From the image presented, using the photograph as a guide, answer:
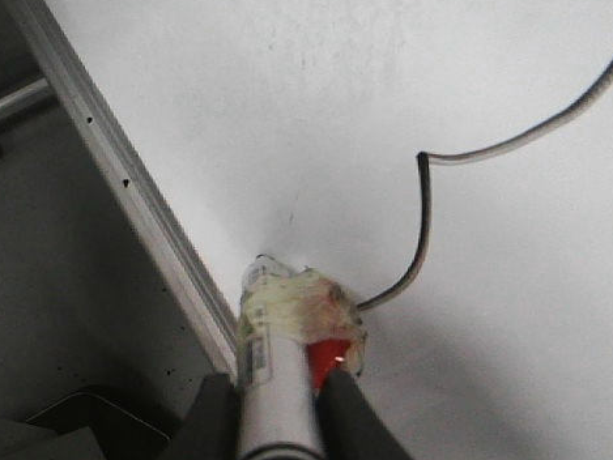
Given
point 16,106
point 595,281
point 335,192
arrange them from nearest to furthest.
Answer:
point 595,281 < point 335,192 < point 16,106

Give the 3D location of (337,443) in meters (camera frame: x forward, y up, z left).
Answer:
(0.089, -0.030, -0.004)

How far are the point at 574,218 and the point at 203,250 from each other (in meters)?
0.13

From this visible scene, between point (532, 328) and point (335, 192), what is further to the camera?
point (335, 192)

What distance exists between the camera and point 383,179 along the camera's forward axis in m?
0.19

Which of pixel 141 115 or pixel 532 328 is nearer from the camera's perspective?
pixel 532 328

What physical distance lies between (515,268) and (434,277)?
0.02 meters

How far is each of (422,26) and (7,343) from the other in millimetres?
1154

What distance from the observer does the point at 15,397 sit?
111.0cm

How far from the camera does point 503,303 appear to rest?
0.17m

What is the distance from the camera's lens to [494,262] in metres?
0.17

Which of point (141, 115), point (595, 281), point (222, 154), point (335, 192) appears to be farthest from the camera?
point (141, 115)

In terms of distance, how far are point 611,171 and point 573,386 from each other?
0.05m

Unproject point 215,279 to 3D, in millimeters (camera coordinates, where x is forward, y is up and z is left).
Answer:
(235, -18, 34)

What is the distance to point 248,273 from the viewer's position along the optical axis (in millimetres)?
218

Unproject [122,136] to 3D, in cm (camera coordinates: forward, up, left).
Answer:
(25.7, 3.8, 7.4)

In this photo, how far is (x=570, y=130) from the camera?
0.513ft

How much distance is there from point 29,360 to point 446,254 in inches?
44.01

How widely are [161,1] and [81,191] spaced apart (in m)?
1.08

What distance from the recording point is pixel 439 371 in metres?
0.18

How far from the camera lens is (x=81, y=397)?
0.97 meters

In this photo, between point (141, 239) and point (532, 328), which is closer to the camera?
point (532, 328)

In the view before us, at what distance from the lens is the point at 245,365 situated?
0.387 ft
